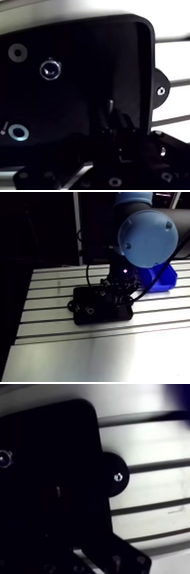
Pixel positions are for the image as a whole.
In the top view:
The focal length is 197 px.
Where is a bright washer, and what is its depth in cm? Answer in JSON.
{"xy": [18, 133], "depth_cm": 20.7}
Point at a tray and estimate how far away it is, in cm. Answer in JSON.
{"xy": [78, 61], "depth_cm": 16.8}
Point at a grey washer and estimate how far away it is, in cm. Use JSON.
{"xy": [17, 50], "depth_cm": 16.3}
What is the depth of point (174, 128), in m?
0.218
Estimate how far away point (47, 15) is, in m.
0.154
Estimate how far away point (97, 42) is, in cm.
16.0
